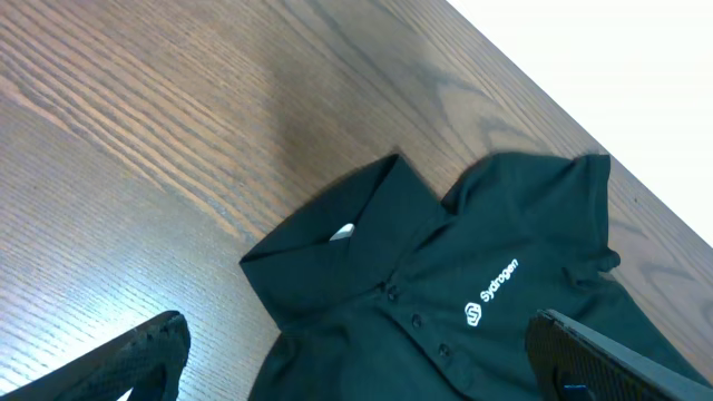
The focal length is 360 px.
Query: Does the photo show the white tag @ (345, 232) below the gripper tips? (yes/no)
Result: No.
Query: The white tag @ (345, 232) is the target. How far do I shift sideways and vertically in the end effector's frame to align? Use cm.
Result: The gripper should go 1.3 cm left and 10.9 cm down.
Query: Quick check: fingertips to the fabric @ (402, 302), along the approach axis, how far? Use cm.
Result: Still 20.8 cm.
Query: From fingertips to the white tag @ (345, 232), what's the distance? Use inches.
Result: The gap is 10.1 in.
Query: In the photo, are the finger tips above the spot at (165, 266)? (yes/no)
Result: No.
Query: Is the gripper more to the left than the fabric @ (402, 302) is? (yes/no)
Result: yes
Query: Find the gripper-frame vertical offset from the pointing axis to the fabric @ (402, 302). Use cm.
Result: The TCP, moving up or down in the end effector's frame to center on the fabric @ (402, 302), needs to go 17.6 cm down.
